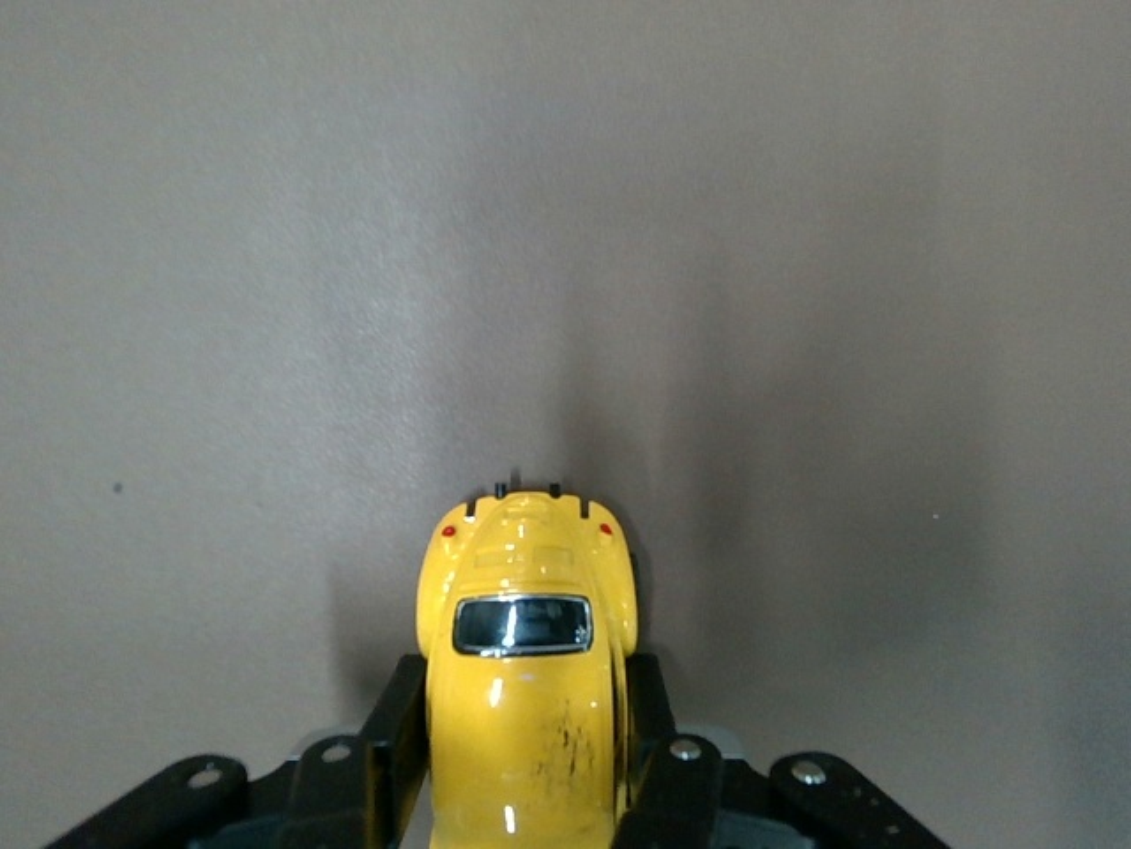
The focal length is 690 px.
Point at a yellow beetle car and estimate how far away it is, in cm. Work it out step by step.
Position in the image: (527, 588)
Edges: (428, 668), (624, 668)
Size in the image = 624 - 428 = 196 px
Actual size ≈ 3.7 cm
Depth = focal length · actual size / size in the image = 690 · 3.7 / 196 = 13.0 cm
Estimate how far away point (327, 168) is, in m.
0.150
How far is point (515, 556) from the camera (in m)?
0.132
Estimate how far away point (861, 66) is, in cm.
15.2
